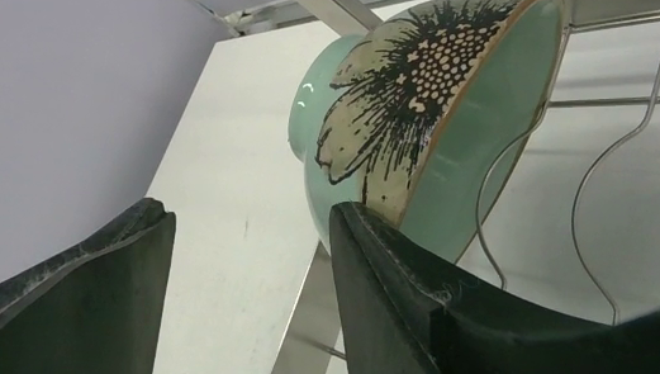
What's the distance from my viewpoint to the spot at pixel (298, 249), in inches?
14 inches.

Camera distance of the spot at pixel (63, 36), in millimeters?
521 millimeters.

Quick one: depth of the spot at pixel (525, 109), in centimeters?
22 centimeters.

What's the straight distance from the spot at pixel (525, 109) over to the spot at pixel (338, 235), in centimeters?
12 centimeters.

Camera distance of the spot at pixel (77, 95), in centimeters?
54 centimeters.

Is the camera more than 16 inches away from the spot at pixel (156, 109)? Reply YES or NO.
YES.

